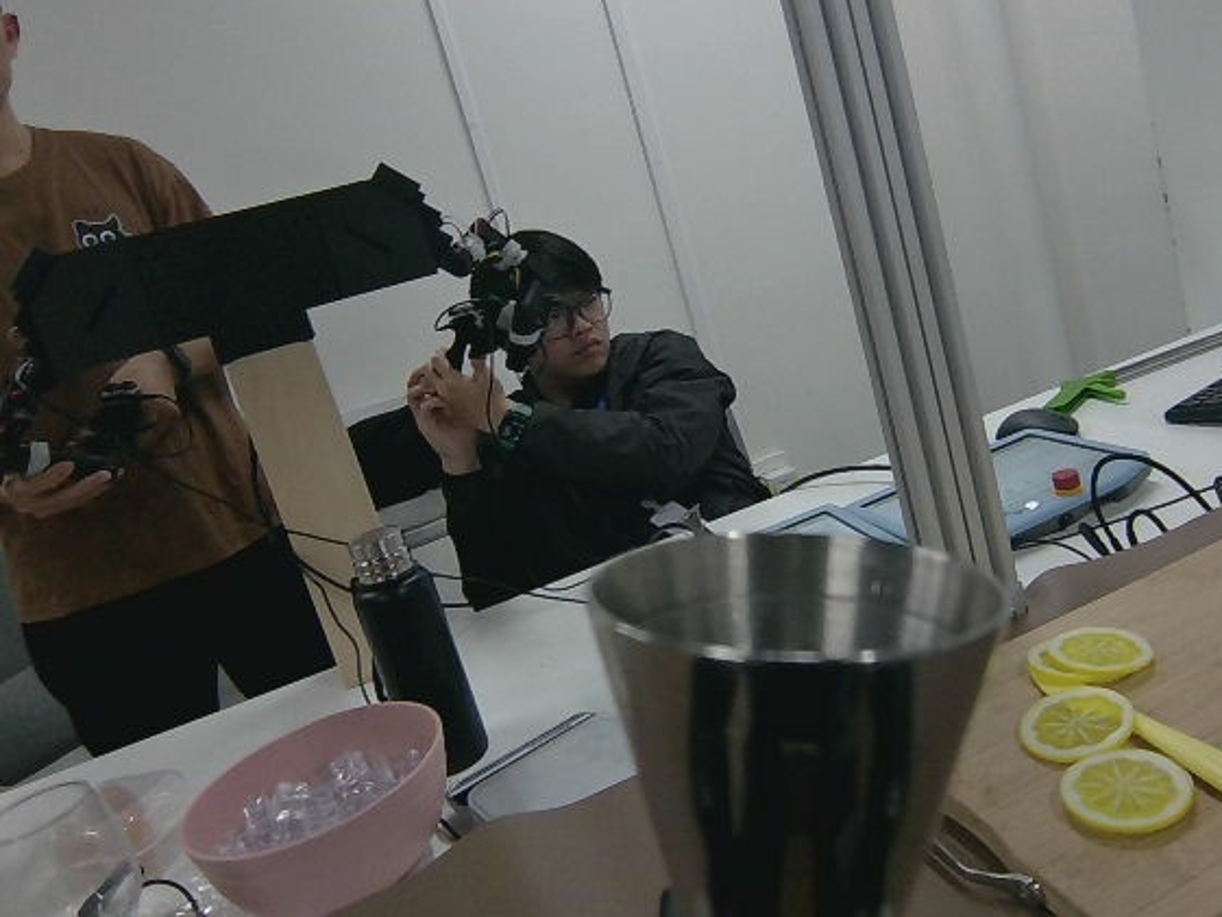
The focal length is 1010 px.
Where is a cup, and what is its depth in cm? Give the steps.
Position in the image: (796, 676)
Endpoints: (626, 725), (966, 725)
Apparent size = 966 − 626 = 340 px
Actual size ≈ 5.2 cm
Distance from the camera = focal length × actual size ÷ apparent size = 1010 × 5.2 ÷ 340 = 15.4 cm
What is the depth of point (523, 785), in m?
0.796
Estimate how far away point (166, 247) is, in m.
1.060
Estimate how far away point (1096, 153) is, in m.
2.547
